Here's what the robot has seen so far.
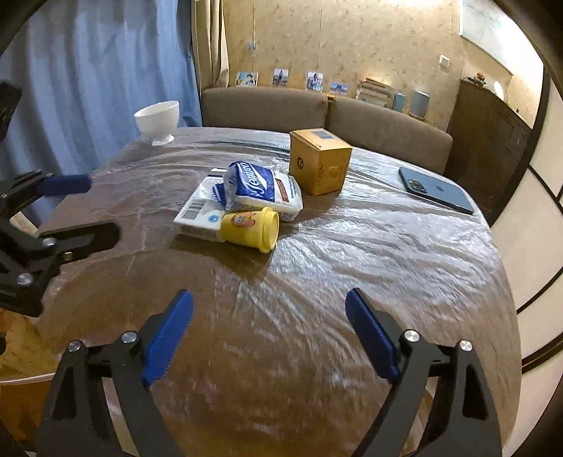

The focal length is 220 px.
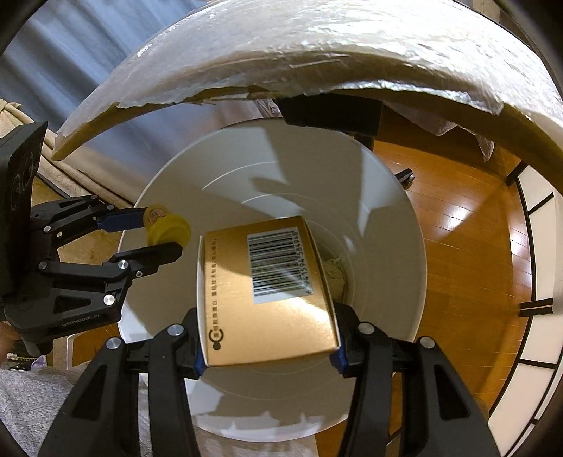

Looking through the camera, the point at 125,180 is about 58.7 cm away.
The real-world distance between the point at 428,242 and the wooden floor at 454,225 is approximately 18.2 cm.
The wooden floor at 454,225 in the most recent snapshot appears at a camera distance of 71.5 cm.
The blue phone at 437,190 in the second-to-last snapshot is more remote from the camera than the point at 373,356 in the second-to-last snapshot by 16.6 cm.
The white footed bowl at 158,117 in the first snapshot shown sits 27.8 cm from the camera.
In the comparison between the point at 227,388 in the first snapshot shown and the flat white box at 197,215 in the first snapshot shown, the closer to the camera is the point at 227,388 in the first snapshot shown.
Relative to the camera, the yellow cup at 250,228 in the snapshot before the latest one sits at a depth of 15.9 cm.
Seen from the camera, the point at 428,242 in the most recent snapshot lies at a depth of 73.5 cm.
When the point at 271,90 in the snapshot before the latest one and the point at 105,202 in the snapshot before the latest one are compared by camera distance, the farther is the point at 271,90 in the snapshot before the latest one.
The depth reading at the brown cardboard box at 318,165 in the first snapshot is 19.6 cm.
